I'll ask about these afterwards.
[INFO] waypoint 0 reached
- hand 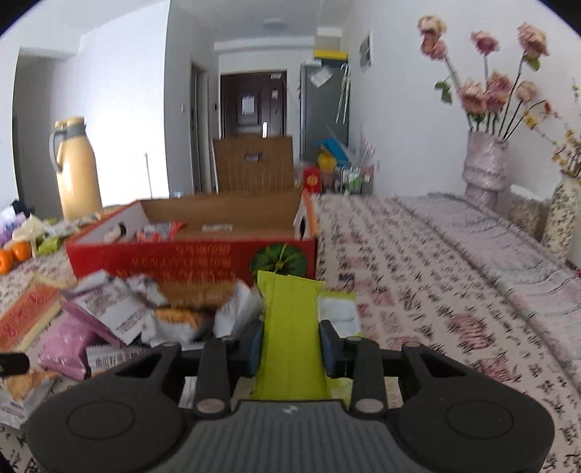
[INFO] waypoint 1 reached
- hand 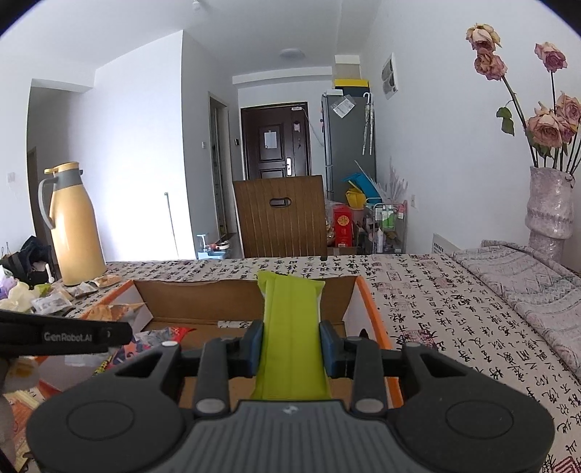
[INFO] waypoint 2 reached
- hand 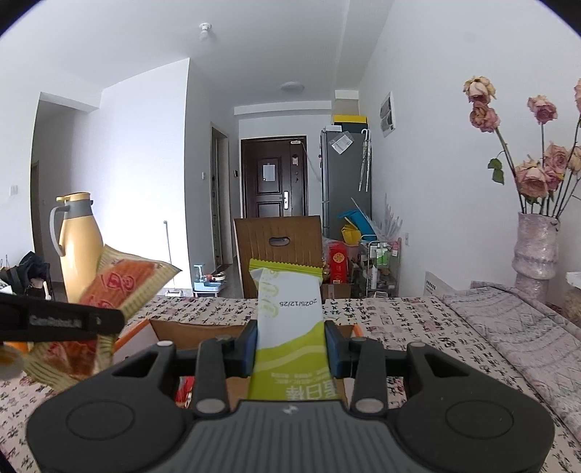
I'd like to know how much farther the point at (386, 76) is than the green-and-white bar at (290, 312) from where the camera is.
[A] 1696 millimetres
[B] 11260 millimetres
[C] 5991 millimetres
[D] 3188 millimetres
A
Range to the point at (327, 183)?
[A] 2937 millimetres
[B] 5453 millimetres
A
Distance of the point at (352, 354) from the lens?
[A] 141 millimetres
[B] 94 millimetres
B
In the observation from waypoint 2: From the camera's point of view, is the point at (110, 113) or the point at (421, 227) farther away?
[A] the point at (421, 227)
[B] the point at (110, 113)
B
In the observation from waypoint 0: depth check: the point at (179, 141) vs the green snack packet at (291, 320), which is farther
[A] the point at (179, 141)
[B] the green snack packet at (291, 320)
A
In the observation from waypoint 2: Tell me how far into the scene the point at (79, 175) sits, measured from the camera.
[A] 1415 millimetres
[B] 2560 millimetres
B
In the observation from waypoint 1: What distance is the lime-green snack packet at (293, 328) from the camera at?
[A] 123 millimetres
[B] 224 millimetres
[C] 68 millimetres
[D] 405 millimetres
A
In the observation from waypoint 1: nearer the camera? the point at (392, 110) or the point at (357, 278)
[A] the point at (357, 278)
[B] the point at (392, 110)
A
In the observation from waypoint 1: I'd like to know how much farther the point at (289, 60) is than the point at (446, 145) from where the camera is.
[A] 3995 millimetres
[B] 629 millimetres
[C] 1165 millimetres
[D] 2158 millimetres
D
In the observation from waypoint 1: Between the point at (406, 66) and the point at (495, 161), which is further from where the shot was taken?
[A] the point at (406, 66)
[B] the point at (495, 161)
A
